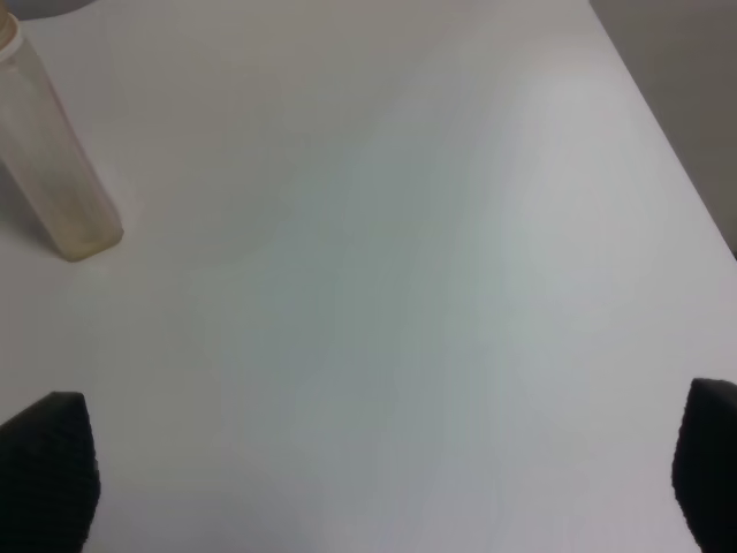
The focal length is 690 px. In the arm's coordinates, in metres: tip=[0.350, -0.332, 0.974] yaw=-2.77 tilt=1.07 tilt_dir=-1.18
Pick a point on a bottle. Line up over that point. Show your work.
Bottle: at (44, 158)
Going straight down, the gripper lands: below the picture
Offset right in the picture ≈ -0.212 m
Offset up in the picture ≈ 0.287 m
Picture right, in the arm's axes = (cos(yaw), sin(yaw)) = (cos(-2.77), sin(-2.77)) = (-0.932, -0.363)
Picture up, in the arm's axes = (-sin(yaw), cos(yaw)) = (0.363, -0.932)
Move = offset right × picture right + offset up × picture up = -0.212 × (-0.932, -0.363) + 0.287 × (0.363, -0.932) = (0.302, -0.191) m
Goal = tip + move = (0.350, -0.332) + (0.302, -0.191) = (0.652, -0.523) m
Distance to move = √(0.302² + (-0.191)²) = 0.357 m
Lined up before moving (within 0.02 m)? 0.357 ≥ 0.02, so no
